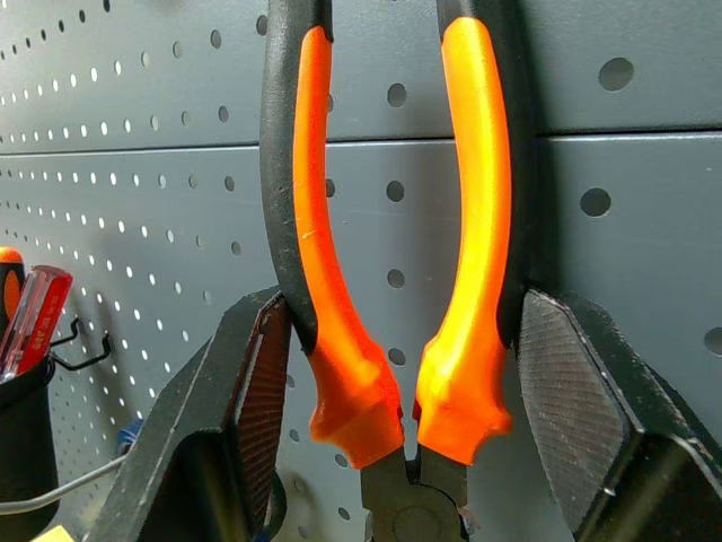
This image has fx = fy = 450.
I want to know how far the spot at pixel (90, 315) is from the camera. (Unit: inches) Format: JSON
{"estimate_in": 10.6}

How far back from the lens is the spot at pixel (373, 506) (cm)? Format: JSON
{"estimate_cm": 9.2}

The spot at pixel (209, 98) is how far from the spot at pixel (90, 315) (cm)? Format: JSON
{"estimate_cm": 18.3}

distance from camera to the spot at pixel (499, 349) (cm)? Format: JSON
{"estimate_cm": 8.5}

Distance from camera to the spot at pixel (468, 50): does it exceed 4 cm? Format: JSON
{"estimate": true}

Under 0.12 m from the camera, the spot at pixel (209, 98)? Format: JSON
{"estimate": false}

